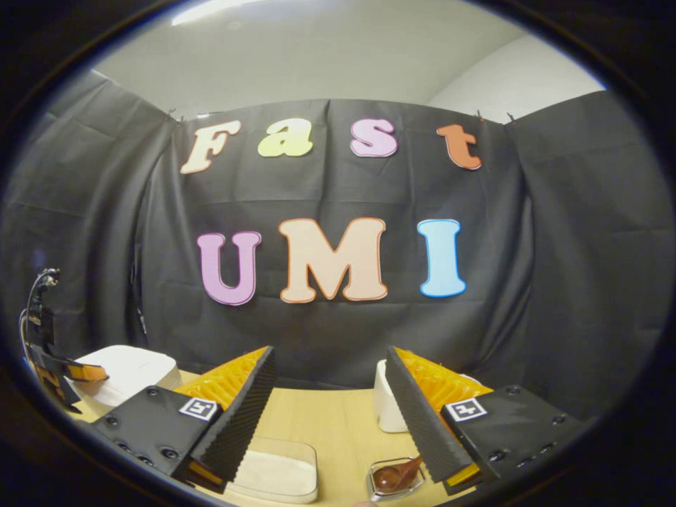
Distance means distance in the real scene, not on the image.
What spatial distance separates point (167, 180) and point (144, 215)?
0.21 m

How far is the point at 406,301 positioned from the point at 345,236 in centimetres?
34.9

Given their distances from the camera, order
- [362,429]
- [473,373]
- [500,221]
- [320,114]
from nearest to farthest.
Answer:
[362,429] < [473,373] < [500,221] < [320,114]

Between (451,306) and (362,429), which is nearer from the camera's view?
(362,429)

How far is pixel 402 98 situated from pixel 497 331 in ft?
9.44

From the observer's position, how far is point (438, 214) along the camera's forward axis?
2.784 feet

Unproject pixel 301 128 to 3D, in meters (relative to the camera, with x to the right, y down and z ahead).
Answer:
(-0.170, -0.659, 0.910)

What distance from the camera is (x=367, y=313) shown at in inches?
30.74

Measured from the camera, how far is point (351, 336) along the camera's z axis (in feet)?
2.54

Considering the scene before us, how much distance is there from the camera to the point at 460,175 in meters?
0.89

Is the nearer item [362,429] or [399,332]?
[362,429]

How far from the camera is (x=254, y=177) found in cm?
84.3

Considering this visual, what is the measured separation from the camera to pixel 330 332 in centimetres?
77.8

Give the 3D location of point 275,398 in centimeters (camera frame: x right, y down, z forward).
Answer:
(-20.4, 53.3, 58.6)

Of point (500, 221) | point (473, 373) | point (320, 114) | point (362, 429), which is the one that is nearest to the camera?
point (362, 429)

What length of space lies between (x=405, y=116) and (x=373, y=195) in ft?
1.99

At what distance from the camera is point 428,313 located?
2.535 ft

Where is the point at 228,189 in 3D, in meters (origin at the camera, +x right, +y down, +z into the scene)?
(-0.445, -0.298, 0.828)

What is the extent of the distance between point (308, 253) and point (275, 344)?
0.41 m

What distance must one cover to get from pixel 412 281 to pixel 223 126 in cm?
117.3

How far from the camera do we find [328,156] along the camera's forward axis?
2.910 feet

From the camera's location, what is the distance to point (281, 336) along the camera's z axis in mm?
779
